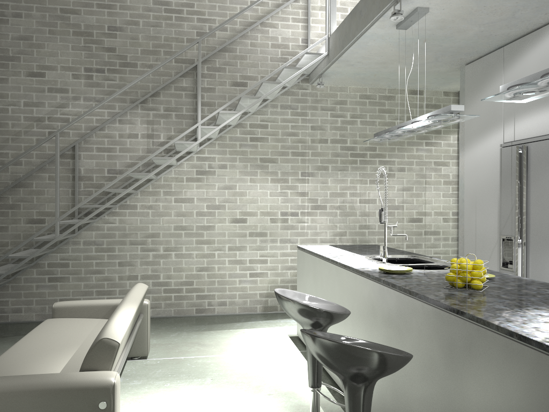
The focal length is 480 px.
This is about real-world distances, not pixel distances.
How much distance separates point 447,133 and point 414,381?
4890 millimetres

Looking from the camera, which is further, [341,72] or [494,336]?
[341,72]

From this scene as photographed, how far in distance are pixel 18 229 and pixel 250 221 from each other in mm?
2771

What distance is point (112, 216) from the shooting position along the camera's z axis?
583 cm

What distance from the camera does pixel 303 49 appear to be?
20.5ft

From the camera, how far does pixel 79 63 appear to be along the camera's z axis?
576 centimetres

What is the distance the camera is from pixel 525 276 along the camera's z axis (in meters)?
4.28

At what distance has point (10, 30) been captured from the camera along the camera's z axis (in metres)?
5.62

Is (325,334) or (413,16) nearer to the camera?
(325,334)

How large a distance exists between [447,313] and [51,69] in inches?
213

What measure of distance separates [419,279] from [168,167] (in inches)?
154

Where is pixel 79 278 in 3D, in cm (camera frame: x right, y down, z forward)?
(-237, 88, 577)

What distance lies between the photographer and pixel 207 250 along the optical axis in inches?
238

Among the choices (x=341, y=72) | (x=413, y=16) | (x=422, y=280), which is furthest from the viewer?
(x=341, y=72)

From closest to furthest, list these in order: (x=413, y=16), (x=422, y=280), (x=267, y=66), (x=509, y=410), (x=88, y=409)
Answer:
1. (x=509, y=410)
2. (x=88, y=409)
3. (x=422, y=280)
4. (x=413, y=16)
5. (x=267, y=66)

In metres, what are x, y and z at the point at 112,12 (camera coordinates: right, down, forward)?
(-1.98, -2.37, 5.82)

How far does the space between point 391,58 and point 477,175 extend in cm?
156

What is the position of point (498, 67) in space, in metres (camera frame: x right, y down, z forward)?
(2.24, -1.39, 4.76)

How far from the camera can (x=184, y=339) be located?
4998 mm

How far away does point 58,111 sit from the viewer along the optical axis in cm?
572

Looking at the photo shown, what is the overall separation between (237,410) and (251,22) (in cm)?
472

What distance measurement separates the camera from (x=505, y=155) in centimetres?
459

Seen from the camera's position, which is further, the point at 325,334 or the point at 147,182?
the point at 147,182
